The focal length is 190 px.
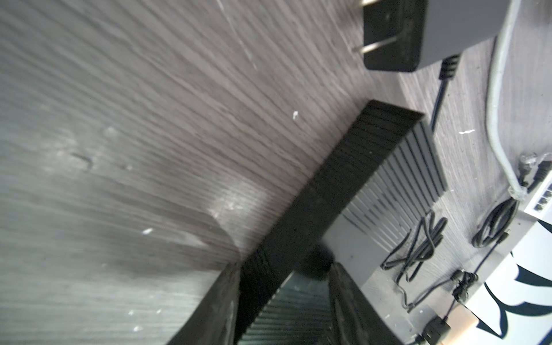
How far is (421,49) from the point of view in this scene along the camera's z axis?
65 mm

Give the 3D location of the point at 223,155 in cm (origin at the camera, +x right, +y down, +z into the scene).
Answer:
(-2.3, -0.3, 7.5)

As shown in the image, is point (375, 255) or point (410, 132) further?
point (375, 255)

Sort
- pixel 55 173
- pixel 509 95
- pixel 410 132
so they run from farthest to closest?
pixel 509 95 → pixel 410 132 → pixel 55 173

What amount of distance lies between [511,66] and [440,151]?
3.02 inches

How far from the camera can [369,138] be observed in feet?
0.285

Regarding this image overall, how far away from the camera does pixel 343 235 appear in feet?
0.283

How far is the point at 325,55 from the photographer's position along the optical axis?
77 millimetres

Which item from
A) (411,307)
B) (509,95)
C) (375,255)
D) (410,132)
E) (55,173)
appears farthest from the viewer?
(411,307)

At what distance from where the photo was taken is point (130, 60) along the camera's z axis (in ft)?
0.174

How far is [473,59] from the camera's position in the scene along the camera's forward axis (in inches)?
4.76

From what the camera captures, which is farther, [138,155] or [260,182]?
[260,182]

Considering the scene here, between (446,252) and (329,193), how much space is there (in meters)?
0.289

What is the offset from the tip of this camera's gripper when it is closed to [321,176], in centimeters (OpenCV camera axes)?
(2.0, -4.5, 0.1)

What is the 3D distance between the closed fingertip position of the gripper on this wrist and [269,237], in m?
0.018

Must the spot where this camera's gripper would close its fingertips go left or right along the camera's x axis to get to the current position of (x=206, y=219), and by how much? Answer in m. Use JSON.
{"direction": "left", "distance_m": 0.032}

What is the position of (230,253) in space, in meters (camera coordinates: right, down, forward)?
(-0.026, 0.041, 0.096)

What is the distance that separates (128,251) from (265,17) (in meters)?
0.093

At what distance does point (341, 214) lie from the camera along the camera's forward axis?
8.0 centimetres

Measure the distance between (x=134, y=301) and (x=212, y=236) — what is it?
0.041 metres

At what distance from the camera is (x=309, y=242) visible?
8.2cm

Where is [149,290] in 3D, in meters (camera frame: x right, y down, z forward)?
(-0.059, 0.052, 0.085)

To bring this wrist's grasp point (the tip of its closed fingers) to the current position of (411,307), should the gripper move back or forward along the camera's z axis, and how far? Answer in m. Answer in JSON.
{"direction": "forward", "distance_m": 0.198}

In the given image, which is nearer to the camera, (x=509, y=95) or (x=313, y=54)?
(x=313, y=54)

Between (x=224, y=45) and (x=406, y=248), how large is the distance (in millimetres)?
224

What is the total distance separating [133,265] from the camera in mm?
77

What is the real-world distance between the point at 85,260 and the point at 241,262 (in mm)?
61
